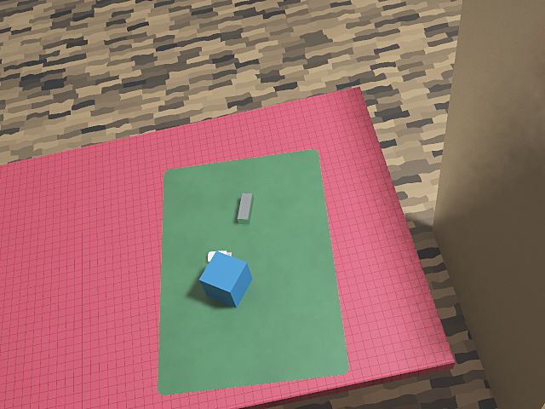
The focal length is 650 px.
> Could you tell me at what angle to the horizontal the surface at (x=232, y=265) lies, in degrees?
0
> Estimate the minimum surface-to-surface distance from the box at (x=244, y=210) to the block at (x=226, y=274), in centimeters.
8.6
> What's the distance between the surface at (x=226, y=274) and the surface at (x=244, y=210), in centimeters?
15.0
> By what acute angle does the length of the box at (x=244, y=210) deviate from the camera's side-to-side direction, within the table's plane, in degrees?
83
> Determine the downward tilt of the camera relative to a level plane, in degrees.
55
